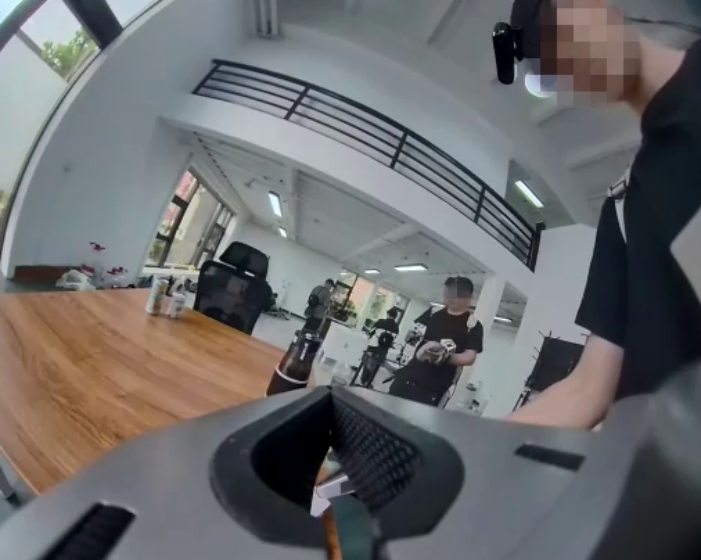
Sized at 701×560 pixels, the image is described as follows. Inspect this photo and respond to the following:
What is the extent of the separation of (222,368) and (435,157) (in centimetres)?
347.5

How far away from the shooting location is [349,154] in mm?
2290

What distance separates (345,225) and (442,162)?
220.6cm

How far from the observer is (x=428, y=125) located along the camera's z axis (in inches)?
110.36

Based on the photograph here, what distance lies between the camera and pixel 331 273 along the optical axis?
6037mm

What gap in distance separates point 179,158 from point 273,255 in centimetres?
346.6

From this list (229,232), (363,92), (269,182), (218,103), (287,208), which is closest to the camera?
(218,103)

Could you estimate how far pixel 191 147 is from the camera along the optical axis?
2.601m

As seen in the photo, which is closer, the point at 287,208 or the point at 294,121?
the point at 294,121

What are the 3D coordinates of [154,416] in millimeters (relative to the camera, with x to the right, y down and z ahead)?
(-380, 274, 263)

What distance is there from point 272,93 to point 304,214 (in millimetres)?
2633

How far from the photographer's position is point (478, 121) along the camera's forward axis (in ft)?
9.831

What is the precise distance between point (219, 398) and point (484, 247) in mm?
3332

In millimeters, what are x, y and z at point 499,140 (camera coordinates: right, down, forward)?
(2827, -2570, 3118)

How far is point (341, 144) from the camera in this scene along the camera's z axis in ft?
7.421

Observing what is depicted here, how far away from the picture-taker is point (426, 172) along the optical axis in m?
2.750

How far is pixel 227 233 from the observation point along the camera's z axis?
555.9cm

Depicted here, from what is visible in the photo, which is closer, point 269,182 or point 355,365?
point 269,182

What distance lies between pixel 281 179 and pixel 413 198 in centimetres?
225.4

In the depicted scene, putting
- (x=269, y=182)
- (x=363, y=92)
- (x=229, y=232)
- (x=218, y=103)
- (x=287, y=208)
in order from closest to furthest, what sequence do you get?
(x=218, y=103) < (x=363, y=92) < (x=269, y=182) < (x=287, y=208) < (x=229, y=232)

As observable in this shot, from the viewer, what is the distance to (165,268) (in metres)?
3.616

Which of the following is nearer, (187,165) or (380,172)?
(380,172)

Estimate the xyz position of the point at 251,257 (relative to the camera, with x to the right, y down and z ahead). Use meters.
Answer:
(-0.699, -0.166, 1.377)
